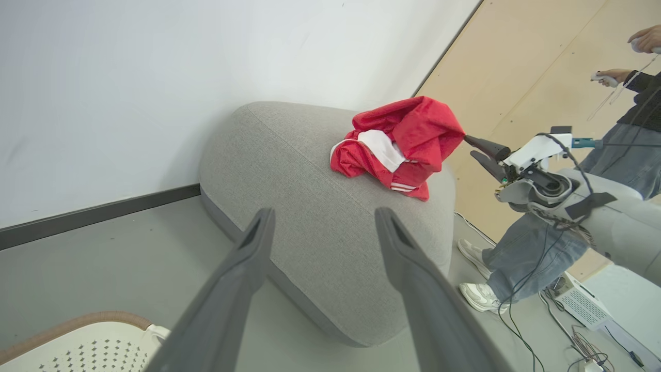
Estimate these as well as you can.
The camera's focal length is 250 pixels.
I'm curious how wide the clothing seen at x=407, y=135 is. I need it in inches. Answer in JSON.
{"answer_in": 7.0}
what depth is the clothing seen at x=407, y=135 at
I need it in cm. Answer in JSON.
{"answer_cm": 42.4}
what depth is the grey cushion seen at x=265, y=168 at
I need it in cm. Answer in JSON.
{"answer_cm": 47.6}
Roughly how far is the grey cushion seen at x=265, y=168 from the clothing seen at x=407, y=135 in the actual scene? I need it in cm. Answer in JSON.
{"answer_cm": 26.2}
